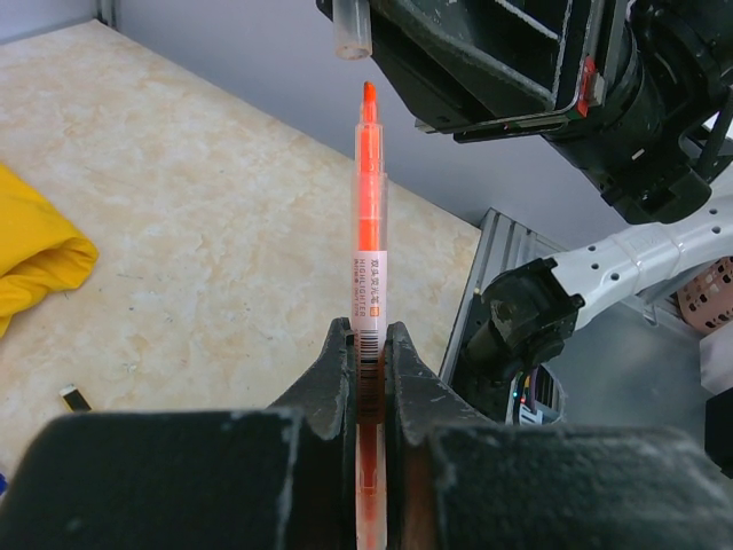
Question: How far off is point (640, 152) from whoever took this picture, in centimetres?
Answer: 24.8 centimetres

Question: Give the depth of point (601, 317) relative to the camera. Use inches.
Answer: 26.4 inches

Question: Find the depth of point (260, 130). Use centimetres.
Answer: 67.4 centimetres

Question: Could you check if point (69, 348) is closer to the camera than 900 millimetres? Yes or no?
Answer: yes

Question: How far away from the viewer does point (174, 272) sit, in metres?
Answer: 0.465 metres

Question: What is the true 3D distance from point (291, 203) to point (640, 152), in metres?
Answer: 0.432 metres

